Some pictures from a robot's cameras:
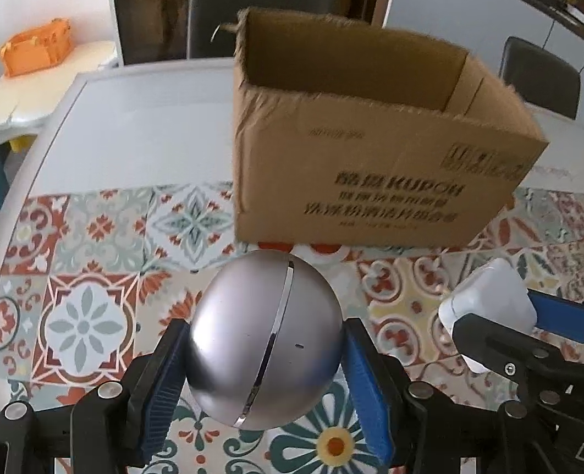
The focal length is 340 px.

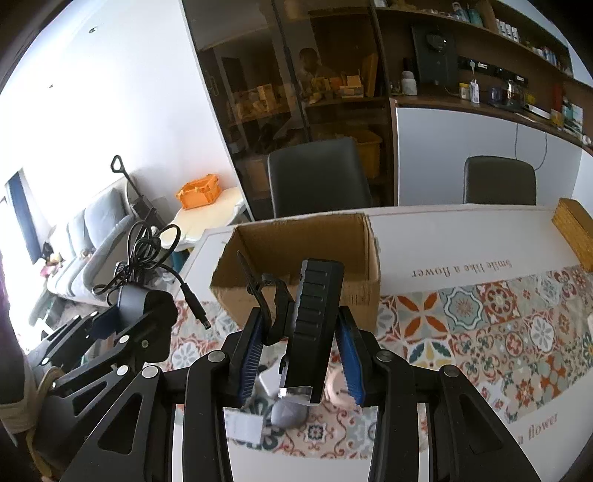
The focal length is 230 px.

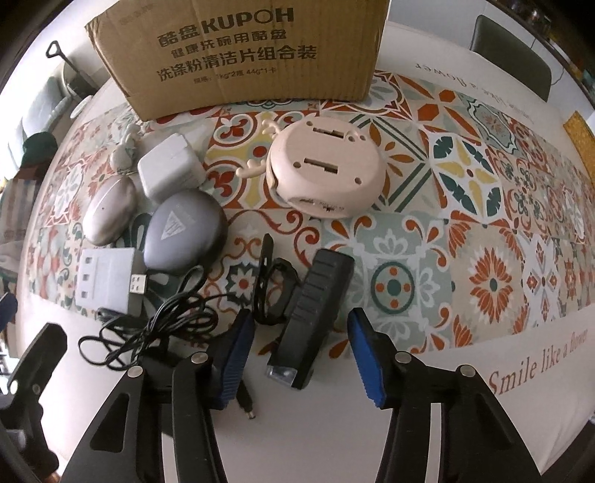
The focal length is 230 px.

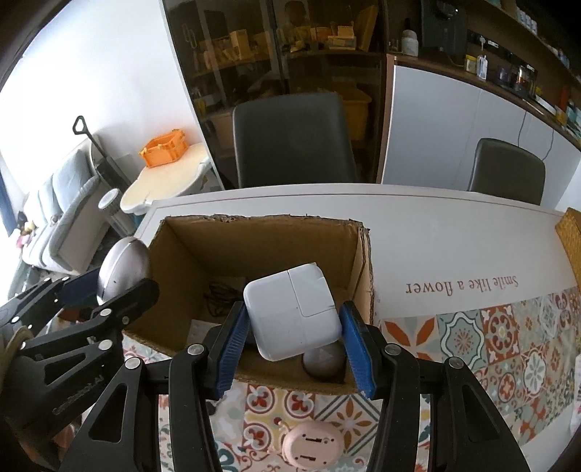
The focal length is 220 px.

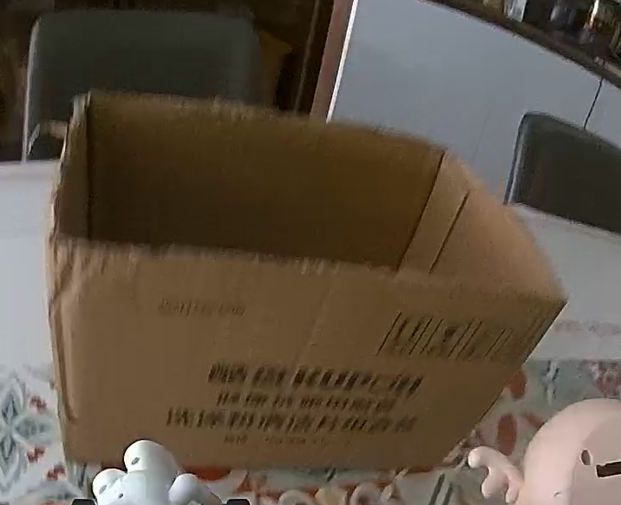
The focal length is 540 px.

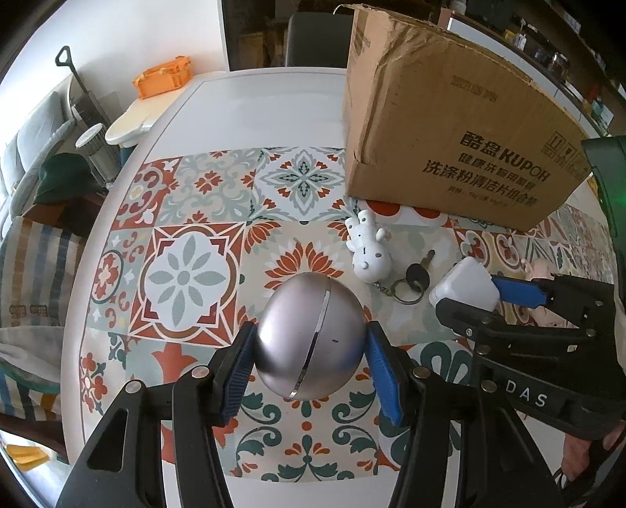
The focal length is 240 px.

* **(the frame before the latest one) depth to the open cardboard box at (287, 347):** 21.7 cm
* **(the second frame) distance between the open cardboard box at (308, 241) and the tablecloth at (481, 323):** 36.3 cm
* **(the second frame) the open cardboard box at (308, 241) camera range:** 40.1 cm
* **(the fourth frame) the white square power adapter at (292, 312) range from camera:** 10.5 cm
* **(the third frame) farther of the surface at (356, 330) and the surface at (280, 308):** the surface at (280, 308)
